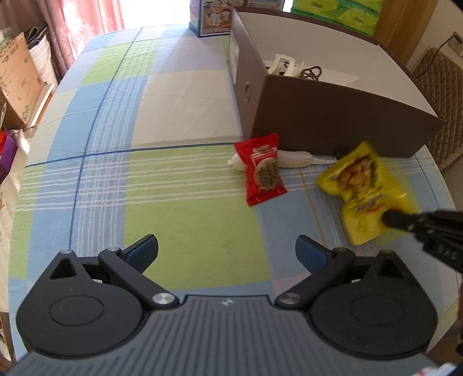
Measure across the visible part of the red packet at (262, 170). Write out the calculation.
Actual span ≈ 7.1 cm
Opposite edges: (255, 138), (269, 199)
Apparent span = √((269 - 255)² + (199 - 138)²) = 63 px
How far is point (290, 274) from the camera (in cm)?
20.2
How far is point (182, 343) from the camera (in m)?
0.042
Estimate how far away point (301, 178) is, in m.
0.262
